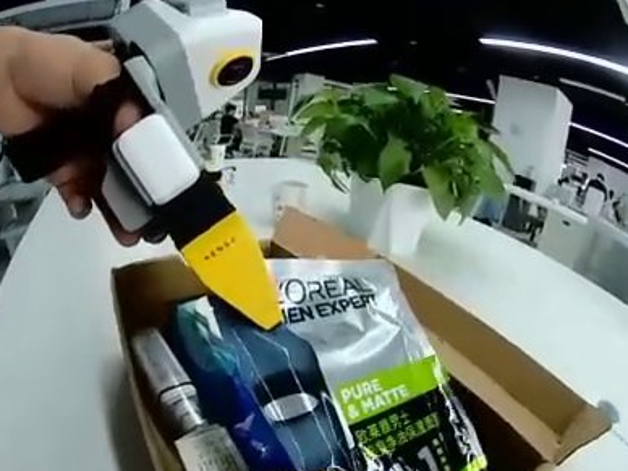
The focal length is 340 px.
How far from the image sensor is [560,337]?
398 mm

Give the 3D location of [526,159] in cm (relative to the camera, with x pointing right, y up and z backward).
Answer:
(311.0, 130.6, -430.9)

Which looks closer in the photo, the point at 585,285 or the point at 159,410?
the point at 159,410

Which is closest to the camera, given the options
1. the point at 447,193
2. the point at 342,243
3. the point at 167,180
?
the point at 167,180

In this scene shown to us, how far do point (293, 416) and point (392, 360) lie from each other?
5.7 centimetres

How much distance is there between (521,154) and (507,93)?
1.03 meters

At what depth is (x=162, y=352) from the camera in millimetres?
237

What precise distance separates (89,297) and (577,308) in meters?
0.81

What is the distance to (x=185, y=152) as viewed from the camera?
11.9 centimetres

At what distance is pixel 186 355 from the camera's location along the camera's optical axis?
0.794 ft

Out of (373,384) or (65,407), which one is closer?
(373,384)

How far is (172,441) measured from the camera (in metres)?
0.18

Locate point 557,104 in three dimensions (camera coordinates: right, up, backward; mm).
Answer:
(3523, 2190, -3867)

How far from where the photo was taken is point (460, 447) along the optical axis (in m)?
0.13

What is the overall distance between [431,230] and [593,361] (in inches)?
19.63

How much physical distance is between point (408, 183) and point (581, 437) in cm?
46.0

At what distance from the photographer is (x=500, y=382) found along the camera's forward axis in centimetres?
26.5

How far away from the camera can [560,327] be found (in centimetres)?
42.5

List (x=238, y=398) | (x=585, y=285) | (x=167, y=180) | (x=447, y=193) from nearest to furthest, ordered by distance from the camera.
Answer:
1. (x=167, y=180)
2. (x=238, y=398)
3. (x=447, y=193)
4. (x=585, y=285)

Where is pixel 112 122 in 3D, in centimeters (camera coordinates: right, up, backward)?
(-8.1, 5.2, -11.9)

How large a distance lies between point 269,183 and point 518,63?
486.1 cm

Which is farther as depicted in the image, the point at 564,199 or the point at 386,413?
the point at 564,199

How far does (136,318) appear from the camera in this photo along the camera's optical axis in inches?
10.35
